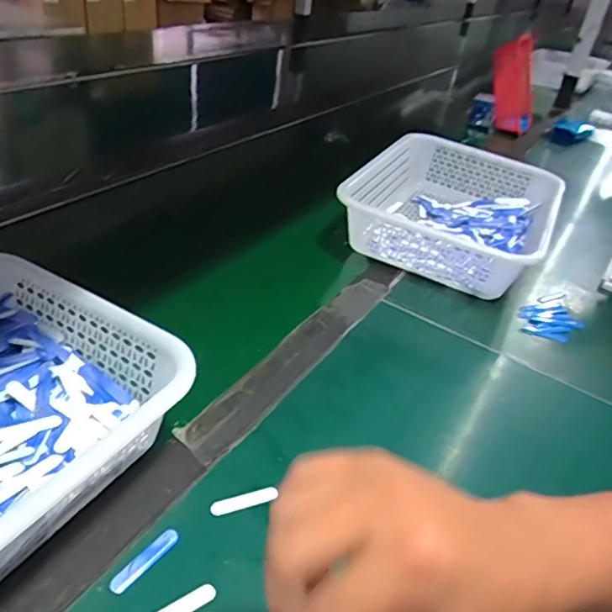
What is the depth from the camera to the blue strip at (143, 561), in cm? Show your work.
Opposite edges: (111, 591), (176, 531)
Physical size across the line of sight ≈ 5.9 cm
Size in pixels = √((176 - 111)² + (591 - 531)²) = 88 px
Focal length ≈ 550 px
Depth = focal length · physical size / size in pixels = 550 · 5.9 / 88 = 36.9 cm
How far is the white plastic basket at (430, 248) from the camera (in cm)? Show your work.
Opposite edges: (340, 183), (546, 251)
Physical size across the line of sight ≈ 32.4 cm
Size in pixels = √((546 - 340)² + (251 - 183)²) = 217 px
Depth = focal length · physical size / size in pixels = 550 · 32.4 / 217 = 82.1 cm
